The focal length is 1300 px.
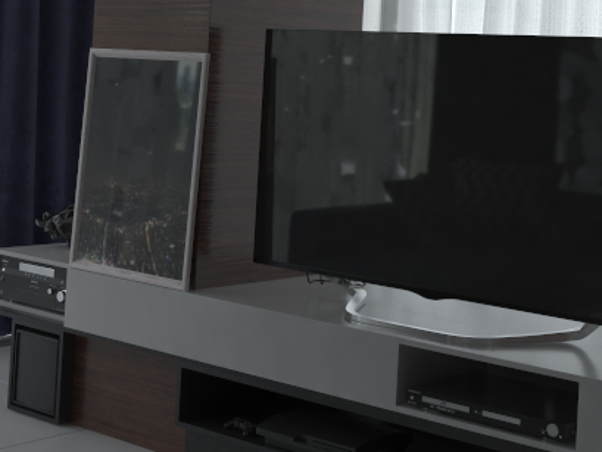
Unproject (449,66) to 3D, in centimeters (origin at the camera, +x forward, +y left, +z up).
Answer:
(350, -40, 43)

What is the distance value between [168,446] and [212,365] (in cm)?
36

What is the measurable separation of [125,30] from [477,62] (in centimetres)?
117

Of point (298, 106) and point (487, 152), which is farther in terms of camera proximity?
point (298, 106)

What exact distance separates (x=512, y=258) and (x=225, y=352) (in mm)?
868

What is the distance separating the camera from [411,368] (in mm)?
3468

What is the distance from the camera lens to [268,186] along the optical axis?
3.90 m

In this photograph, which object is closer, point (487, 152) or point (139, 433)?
point (487, 152)

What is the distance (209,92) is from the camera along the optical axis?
3.84m

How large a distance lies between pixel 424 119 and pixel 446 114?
7cm

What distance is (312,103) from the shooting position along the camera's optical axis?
3782 millimetres

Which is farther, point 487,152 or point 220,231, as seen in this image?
point 220,231

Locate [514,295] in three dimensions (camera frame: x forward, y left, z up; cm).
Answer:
(344, -54, -17)

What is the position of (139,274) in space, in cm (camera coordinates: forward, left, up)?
(397, 49, -15)

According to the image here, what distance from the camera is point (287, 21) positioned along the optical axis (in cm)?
410

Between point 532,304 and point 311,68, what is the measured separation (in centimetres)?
93

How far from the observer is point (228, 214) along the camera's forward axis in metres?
3.98

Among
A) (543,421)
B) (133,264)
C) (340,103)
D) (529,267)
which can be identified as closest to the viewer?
(543,421)

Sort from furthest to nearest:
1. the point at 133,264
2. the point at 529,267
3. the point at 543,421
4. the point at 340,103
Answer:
1. the point at 133,264
2. the point at 340,103
3. the point at 529,267
4. the point at 543,421

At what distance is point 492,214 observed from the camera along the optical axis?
11.3 ft

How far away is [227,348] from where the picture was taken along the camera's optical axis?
12.3ft

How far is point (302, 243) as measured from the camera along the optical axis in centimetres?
383

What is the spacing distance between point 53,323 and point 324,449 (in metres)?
1.09
